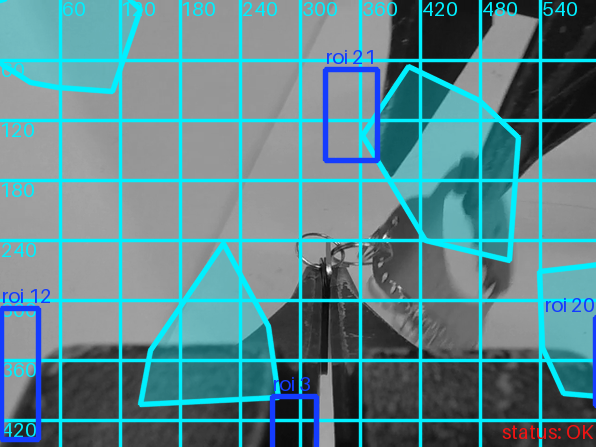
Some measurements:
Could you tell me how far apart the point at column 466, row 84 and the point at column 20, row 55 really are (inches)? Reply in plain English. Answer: The point at column 466, row 84 and the point at column 20, row 55 sit about 22.6 inches from each other.
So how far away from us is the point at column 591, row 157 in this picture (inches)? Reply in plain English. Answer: The point at column 591, row 157 has a depth from the camera of 14.2 inches.
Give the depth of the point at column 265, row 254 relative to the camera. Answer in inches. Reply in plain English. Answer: The distance between the camera and the point at column 265, row 254 comes out to 25.0 inches.
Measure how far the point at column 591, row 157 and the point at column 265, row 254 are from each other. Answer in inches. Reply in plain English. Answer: As the crow flies, the point at column 591, row 157 to the point at column 265, row 254 is 17.5 inches.
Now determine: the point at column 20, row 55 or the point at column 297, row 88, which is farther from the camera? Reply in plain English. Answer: Out of the point at column 20, row 55 and the point at column 297, row 88, the one further from the camera is the point at column 297, row 88.
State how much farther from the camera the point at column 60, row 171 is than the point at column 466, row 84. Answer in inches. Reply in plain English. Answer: The distance from the camera to the point at column 60, row 171 exceeds that to the point at column 466, row 84 by 3.3 inches.
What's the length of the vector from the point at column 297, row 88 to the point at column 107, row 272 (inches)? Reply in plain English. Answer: The straight-line distance between the point at column 297, row 88 and the point at column 107, row 272 is 18.6 inches.
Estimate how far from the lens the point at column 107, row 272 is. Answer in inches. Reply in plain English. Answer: The point at column 107, row 272 is at a depth of 25.4 inches.
